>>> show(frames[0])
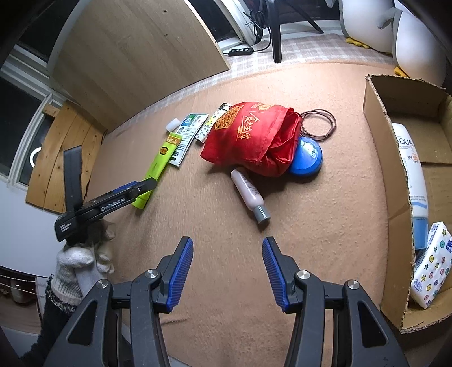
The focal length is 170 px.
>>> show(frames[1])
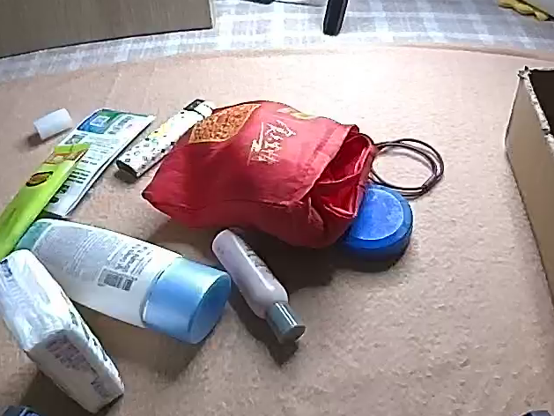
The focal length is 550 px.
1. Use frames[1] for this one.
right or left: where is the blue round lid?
Right.
